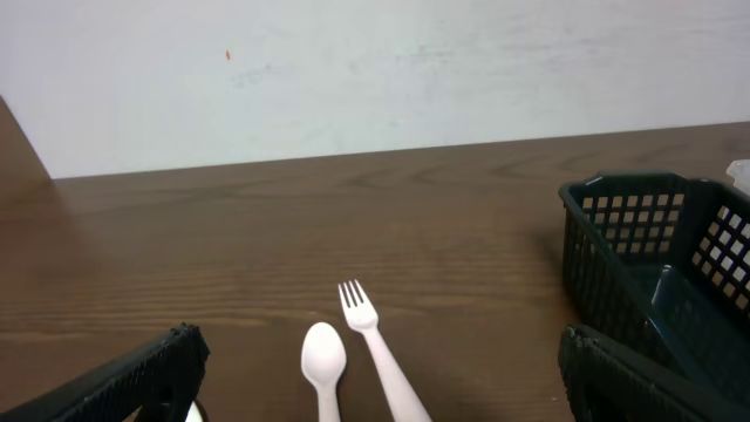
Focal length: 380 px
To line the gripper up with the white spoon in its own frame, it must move 15 centimeters down.
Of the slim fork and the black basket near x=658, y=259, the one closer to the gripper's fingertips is the slim fork.
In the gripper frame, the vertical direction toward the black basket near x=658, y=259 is down.
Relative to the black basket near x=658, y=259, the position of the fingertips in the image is lower.
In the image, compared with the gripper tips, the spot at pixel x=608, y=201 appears higher.
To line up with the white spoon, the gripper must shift left.
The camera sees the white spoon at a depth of 28 centimeters.
